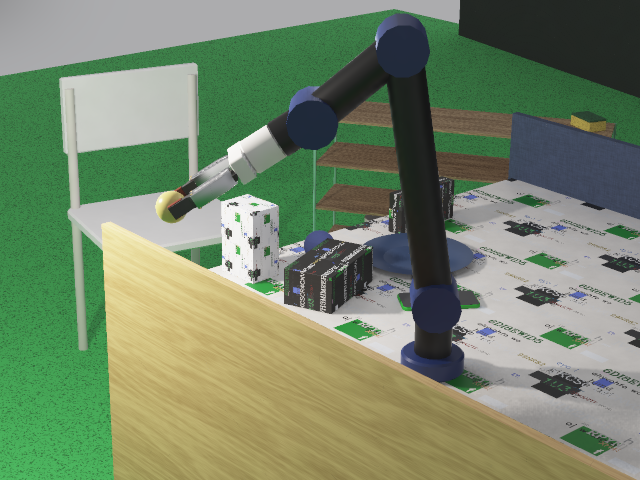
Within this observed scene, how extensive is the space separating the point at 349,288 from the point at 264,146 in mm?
514

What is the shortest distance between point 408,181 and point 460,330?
1.395 feet

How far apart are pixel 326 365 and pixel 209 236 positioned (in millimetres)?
1632

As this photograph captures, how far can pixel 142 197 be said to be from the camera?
405.9cm

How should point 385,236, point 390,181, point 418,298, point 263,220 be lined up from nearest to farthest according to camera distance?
point 418,298
point 263,220
point 385,236
point 390,181

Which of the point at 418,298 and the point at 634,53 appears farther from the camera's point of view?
the point at 634,53

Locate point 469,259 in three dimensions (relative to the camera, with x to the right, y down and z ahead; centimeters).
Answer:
(31.6, 4.1, 285.2)

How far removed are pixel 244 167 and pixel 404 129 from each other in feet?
0.893

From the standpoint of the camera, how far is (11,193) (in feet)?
17.942

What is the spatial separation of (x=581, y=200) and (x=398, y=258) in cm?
61.2

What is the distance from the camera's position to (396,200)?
118.09 inches

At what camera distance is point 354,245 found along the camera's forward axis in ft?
9.011

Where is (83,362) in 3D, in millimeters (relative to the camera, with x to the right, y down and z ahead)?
(-710, 368, 4046)

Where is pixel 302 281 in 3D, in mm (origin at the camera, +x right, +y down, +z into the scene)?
(-34, 81, 2619)

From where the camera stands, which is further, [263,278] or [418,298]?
[263,278]

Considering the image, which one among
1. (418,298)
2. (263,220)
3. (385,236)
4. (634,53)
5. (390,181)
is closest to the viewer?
(418,298)

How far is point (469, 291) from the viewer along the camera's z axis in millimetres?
2706

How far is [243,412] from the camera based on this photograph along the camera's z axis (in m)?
2.392

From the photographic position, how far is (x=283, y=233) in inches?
200.13

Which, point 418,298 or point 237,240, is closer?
point 418,298

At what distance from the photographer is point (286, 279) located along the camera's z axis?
8.645 ft

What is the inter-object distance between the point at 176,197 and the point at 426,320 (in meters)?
0.475

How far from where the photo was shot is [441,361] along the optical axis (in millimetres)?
2348
